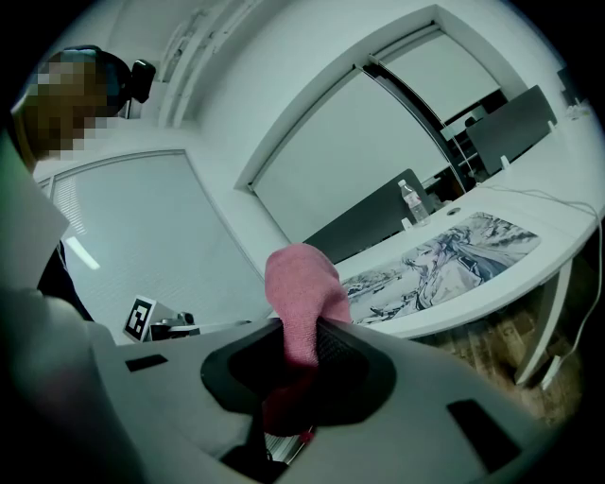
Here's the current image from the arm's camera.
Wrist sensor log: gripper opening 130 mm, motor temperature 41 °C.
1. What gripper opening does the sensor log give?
130 mm
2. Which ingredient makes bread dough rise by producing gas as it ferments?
Yeast
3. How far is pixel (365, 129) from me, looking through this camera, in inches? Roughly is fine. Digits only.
28
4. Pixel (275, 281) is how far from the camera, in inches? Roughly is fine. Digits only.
5
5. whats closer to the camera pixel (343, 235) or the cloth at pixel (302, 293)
cloth at pixel (302, 293)
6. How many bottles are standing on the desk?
One bottle
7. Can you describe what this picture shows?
A fisheye view of an office shows a gripper holding a pink cloth near a white desk with a patterned mat and a bottle, with a person at the left whose face is blurred.
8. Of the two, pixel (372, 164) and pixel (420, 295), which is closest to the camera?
pixel (420, 295)
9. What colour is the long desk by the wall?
The desk is white.
